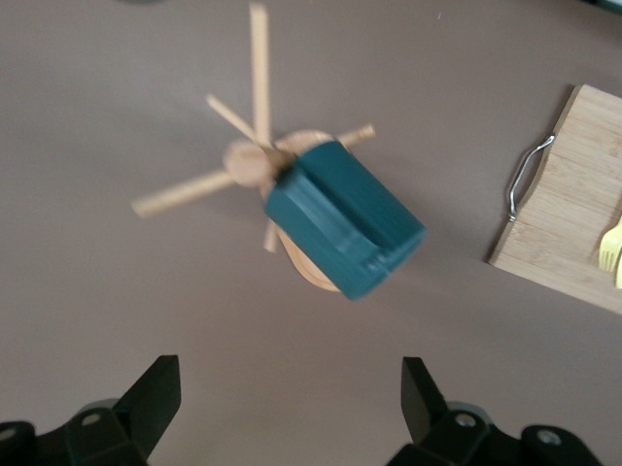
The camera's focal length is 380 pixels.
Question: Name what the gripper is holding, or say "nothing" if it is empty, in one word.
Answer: Nothing

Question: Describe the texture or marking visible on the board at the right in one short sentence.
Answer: The board has a light, streaky wood grain.

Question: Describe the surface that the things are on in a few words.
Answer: A plain greyish-brown surface

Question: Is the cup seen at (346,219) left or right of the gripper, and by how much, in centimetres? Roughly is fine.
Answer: Estimate: 3 centimeters to the right.

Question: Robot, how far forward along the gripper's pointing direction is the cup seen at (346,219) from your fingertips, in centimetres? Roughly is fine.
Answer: 8 centimeters in the pointing direction.

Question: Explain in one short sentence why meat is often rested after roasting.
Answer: Resting helps the meat keep more of its juices when it is sliced.

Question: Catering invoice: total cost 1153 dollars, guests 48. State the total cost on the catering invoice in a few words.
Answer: 1153 dollars

